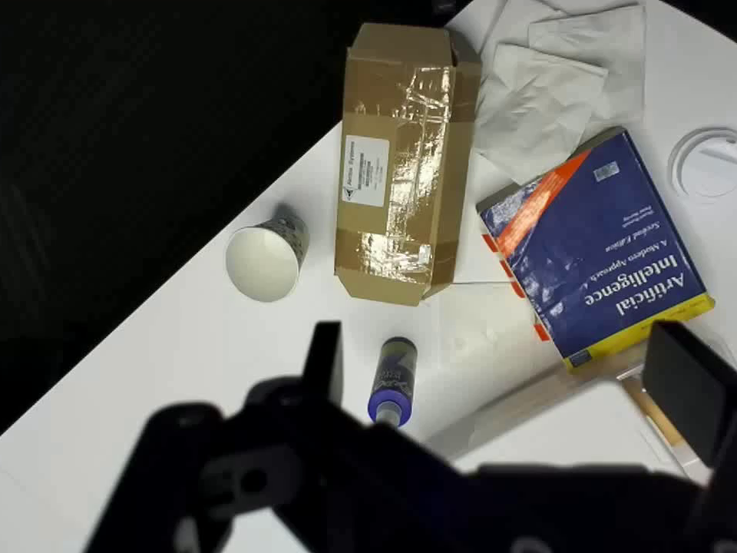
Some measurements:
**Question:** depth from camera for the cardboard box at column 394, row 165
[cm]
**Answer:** 63.4cm from the camera.

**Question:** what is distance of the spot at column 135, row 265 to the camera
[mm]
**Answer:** I'd say 1646mm.

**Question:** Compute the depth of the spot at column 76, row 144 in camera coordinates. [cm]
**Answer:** The camera is 155.0cm from the spot at column 76, row 144.

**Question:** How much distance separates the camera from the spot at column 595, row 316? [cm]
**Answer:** 66.5cm.

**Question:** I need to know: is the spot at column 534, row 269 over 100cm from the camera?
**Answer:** no

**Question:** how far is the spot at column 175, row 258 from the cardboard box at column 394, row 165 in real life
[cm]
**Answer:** 114.7cm or so.

